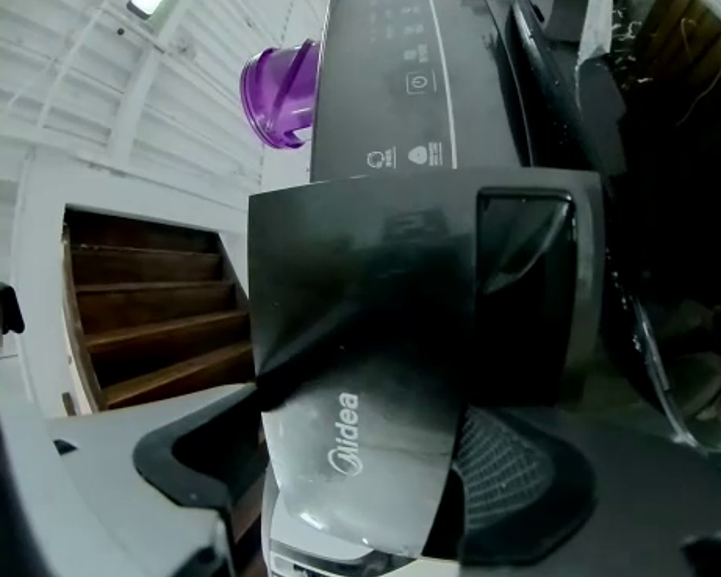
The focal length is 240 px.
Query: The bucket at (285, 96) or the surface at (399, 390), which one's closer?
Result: The surface at (399, 390)
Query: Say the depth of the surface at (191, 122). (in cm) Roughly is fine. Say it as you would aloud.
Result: One hundred forty-six centimetres
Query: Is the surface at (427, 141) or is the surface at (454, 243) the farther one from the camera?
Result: The surface at (427, 141)
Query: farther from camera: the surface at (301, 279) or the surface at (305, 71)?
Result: The surface at (305, 71)
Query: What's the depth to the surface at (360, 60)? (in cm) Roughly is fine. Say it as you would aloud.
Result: Thirteen centimetres
